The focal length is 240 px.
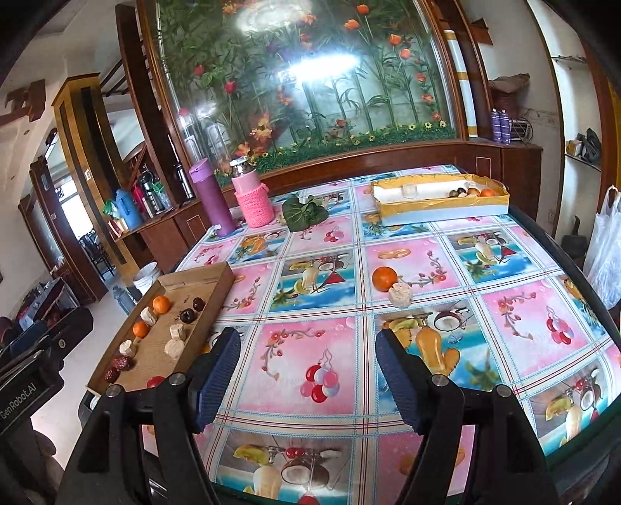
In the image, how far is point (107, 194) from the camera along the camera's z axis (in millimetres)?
1524

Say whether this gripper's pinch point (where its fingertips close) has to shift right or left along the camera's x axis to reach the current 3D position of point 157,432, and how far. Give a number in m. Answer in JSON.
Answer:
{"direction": "left", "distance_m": 0.043}

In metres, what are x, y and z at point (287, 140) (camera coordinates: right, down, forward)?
(-0.122, -0.802, 1.346)

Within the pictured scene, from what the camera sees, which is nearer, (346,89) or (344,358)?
(344,358)

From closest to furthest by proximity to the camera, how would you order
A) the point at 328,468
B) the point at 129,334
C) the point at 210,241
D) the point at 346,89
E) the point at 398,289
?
the point at 328,468 < the point at 398,289 < the point at 129,334 < the point at 210,241 < the point at 346,89

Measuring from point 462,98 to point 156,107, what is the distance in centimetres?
213.0

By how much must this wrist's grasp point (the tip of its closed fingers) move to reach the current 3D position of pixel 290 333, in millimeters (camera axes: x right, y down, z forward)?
(-21, 45, 160)

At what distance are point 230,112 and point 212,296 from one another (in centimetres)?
139.1

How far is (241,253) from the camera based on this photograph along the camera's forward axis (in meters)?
0.514

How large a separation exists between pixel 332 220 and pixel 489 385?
44.4cm

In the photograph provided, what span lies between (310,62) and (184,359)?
1523 millimetres

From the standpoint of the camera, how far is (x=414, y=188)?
503mm

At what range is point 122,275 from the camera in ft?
6.455

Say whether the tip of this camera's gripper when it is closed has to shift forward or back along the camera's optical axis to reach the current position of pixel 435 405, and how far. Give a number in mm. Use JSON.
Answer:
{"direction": "back", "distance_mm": 70}

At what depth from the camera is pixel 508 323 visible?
193 mm

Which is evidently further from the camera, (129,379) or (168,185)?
(168,185)

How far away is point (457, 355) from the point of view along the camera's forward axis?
194mm

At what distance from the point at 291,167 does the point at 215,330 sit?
1241mm

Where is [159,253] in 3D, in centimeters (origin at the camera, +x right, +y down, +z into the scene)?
(-116.8, -11.8, 162.9)

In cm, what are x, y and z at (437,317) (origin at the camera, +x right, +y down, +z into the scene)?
(15.1, 5.7, 24.0)

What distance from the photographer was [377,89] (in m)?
1.083

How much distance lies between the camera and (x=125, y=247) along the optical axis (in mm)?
1744

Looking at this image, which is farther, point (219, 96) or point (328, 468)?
point (219, 96)

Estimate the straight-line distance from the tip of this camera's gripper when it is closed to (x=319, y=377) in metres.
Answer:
0.124

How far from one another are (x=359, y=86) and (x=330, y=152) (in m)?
0.479

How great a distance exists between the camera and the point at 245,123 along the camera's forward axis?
1265mm

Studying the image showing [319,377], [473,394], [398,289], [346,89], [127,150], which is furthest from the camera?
[127,150]
